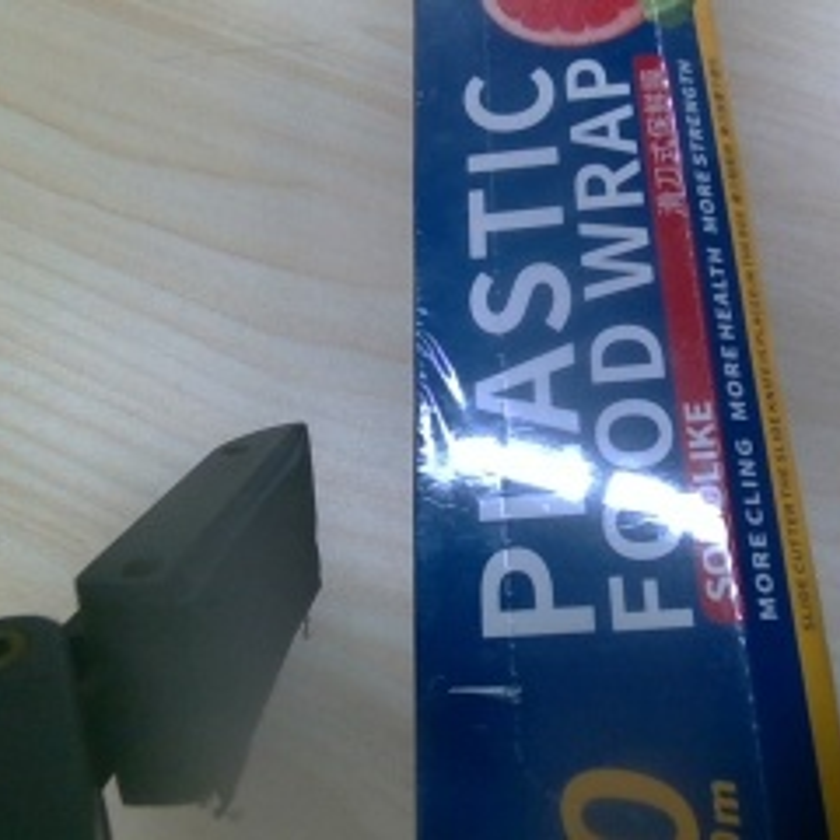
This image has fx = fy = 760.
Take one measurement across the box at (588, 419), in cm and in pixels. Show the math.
Physical size ≈ 4.7 cm
Opposite edges: (418, 419), (782, 419)
Apparent size = 782 − 418 = 364 px
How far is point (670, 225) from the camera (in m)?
0.105
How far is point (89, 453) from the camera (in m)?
0.152
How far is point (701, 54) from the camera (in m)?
0.115
